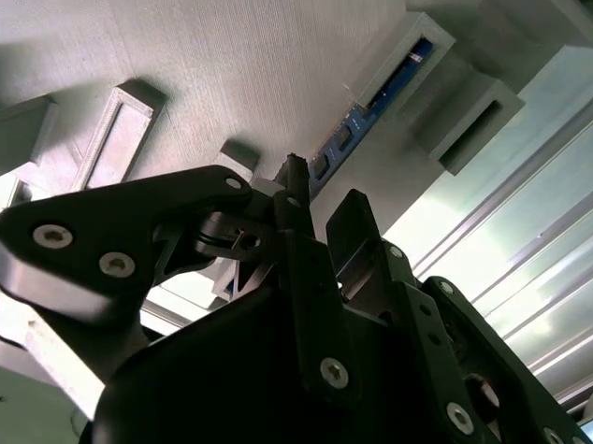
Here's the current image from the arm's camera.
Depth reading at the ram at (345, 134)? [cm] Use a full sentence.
The distance between the lens and the ram at (345, 134) is 14.3 cm.
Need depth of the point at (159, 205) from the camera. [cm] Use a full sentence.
The z-distance from the camera to the point at (159, 205) is 8.8 cm.
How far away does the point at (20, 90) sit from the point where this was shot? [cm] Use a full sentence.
The range from the camera to the point at (20, 90) is 15.5 cm.
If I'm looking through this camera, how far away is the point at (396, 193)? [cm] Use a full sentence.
The picture puts the point at (396, 193) at a depth of 17.7 cm.
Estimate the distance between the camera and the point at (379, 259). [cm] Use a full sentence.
Seen from the camera, the point at (379, 259) lies at a depth of 11.5 cm.
